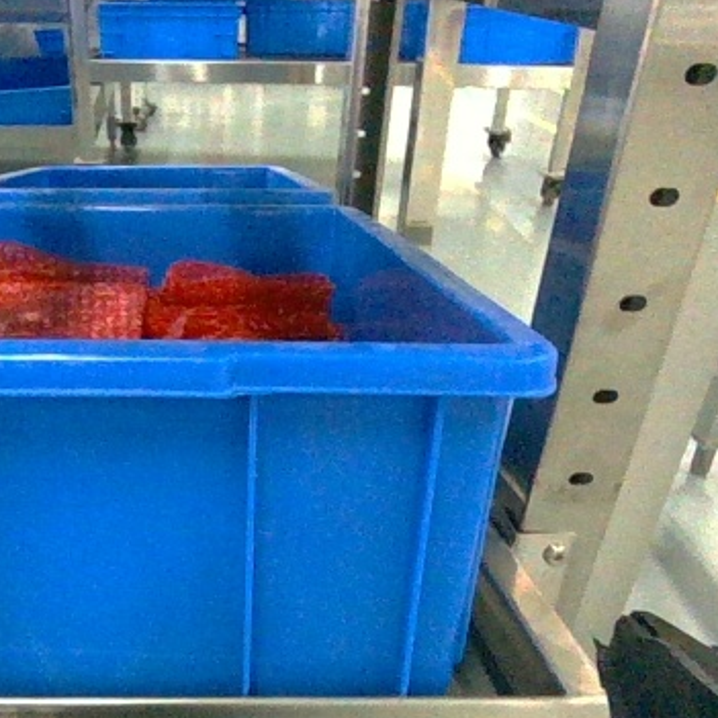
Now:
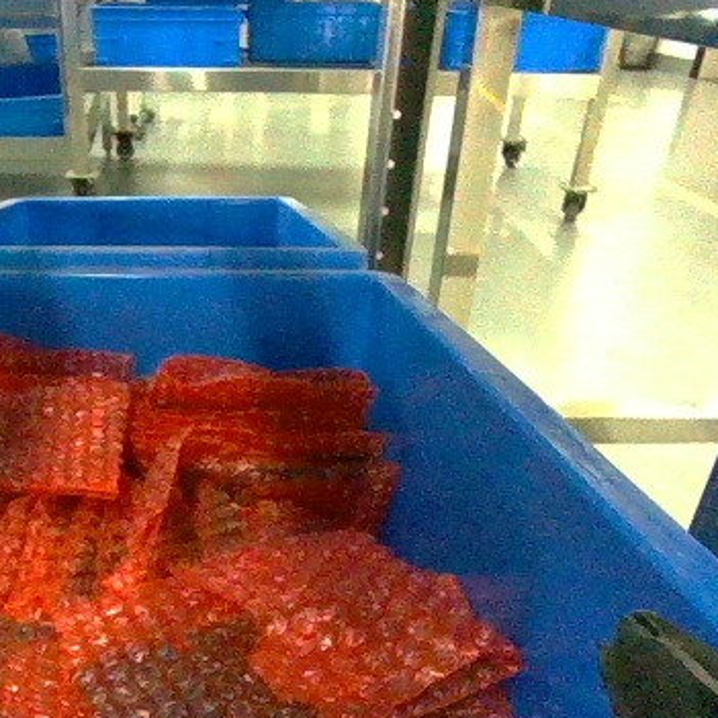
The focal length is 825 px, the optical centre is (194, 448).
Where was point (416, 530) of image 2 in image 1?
hidden
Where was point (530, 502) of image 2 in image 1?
[415, 311]
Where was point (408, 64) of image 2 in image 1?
[374, 46]
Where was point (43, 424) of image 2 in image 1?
[81, 309]
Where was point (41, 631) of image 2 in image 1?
hidden
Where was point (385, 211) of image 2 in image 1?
[357, 172]
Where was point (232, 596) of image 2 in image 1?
hidden
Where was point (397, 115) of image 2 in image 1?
[366, 89]
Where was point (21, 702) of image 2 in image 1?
hidden
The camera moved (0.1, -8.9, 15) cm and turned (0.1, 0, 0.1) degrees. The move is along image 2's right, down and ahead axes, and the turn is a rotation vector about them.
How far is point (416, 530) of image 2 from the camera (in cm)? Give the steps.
Same point in image 1: hidden, so can't triangulate
Estimated depth: about 42.3 cm
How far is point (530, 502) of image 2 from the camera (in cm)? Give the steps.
Same point in image 1: (415, 311)
Lens distortion: small
Corrected for the turn = (415, 311) rotated by (-0.1, 0, -0.1) degrees = (415, 312)
Parallax in y = 312 - 502 = -190 px
Pixels from centre = 312 - 448 = -136 px
Depth = (focal length * move down - pixels from centre * move ahead) / parallax = (825 * (-8.9) - (-136) * 15) / (-190) = (-7342.5 - (-2040)) / (-190) = -5302.5 / (-190) = 27.9 cm
